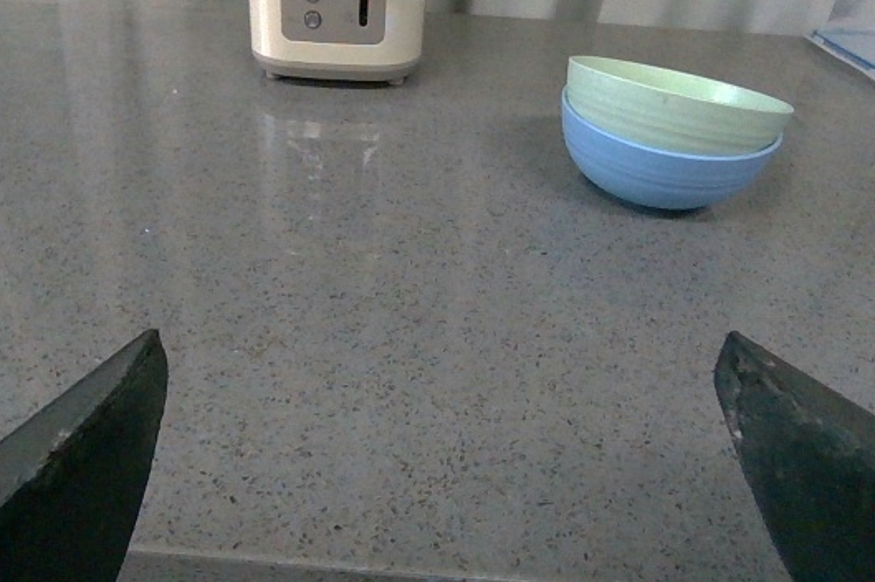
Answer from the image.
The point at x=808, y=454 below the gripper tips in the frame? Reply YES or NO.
YES
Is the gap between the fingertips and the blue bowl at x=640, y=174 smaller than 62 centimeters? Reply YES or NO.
YES
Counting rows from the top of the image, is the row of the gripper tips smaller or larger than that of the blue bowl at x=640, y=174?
larger
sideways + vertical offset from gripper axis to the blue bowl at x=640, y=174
right: 14.7 centimeters / down: 10.0 centimeters
